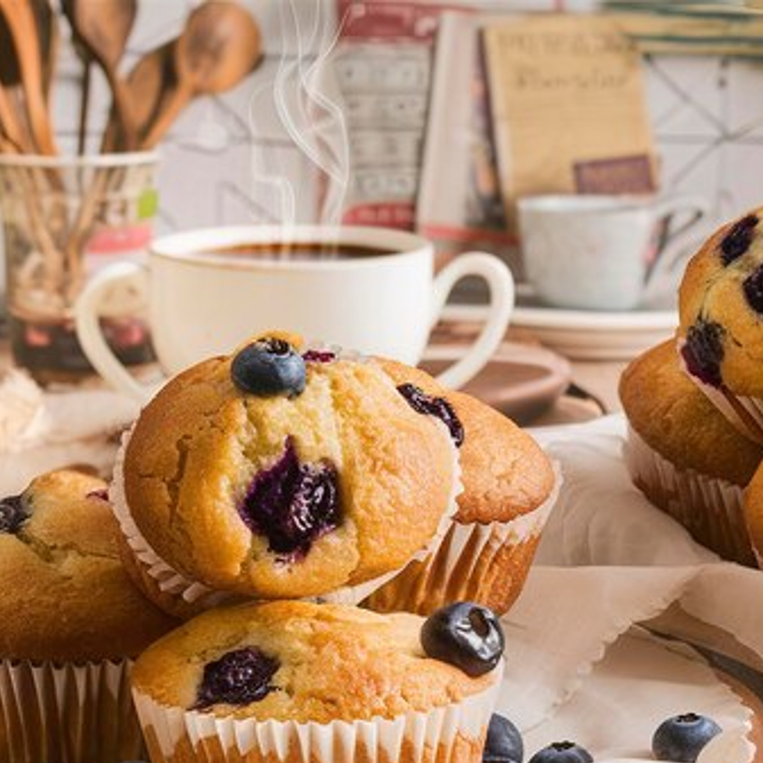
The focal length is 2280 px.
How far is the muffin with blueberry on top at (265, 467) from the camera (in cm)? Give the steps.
Edge pixels: (115, 472), (459, 472)
True size: about 6.7 cm
Size in pixels = 459 - 115 = 344 px
Depth = focal length * true size / size in pixels = 2280 * 6.7 / 344 = 44.4 cm
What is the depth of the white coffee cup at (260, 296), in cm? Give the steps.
Edge pixels: (74, 323), (515, 296)
True size: about 13.7 cm
Size in pixels = sqrt((515 - 74)^2 + (323 - 296)^2) = 442 px
Depth = focal length * true size / size in pixels = 2280 * 13.7 / 442 = 70.7 cm
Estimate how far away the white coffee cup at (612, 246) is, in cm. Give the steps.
Edge pixels: (517, 211), (710, 215)
True size: about 7.9 cm
Size in pixels = sqrt((710 - 517)^2 + (215 - 211)^2) = 193 px
Depth = focal length * true size / size in pixels = 2280 * 7.9 / 193 = 93.3 cm
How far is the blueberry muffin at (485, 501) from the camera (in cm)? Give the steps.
Edge pixels: (419, 369), (419, 615)
True size: about 5.5 cm
Size in pixels = 615 - 369 = 246 px
Depth = focal length * true size / size in pixels = 2280 * 5.5 / 246 = 51.0 cm
